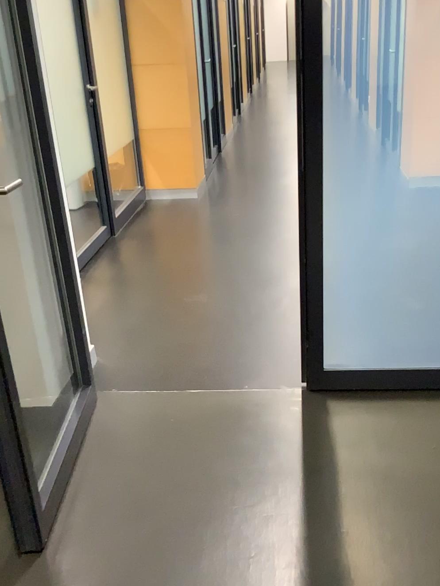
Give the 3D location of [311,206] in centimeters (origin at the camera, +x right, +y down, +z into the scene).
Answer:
(33, -31, 252)

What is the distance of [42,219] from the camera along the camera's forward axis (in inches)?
97.6

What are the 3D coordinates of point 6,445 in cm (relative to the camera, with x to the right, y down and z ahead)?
(-57, 41, 189)

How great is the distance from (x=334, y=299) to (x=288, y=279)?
56.3 inches

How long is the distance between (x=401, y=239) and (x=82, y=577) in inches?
61.4

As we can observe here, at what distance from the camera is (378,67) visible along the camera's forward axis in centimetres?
235

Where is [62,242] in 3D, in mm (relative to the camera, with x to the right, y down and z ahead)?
(-571, -181, 2601)

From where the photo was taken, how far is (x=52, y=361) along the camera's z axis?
8.91ft

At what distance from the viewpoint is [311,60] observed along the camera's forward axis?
2.35 meters

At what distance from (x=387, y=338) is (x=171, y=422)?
2.93 ft

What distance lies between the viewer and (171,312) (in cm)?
367

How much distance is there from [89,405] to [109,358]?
481mm

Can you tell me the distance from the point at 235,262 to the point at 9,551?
263cm

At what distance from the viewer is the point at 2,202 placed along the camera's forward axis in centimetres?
238

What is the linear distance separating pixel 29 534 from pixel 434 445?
1364 mm

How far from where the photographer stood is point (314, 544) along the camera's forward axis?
1970 mm

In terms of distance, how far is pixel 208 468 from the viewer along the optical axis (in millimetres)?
2366

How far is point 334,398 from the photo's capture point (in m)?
2.73
